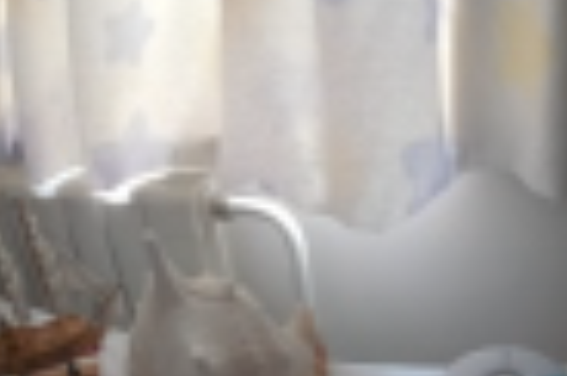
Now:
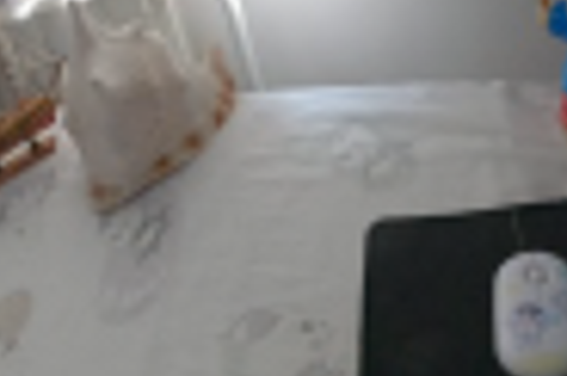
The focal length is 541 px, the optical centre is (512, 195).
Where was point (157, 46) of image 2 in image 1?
[251, 311]
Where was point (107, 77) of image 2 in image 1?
[207, 350]
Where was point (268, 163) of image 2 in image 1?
out of view
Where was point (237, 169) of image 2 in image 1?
out of view
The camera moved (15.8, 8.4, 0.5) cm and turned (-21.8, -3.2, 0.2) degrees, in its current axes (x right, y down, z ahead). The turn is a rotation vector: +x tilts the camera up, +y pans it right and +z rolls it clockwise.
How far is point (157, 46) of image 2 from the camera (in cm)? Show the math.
Same point in image 1: (251, 311)
Lens distortion: too large to triangulate
Estimated depth ~ 44.5 cm
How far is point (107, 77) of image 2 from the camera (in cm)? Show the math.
Same point in image 1: (207, 350)
Lens distortion: too large to triangulate
Estimated depth ~ 37.9 cm
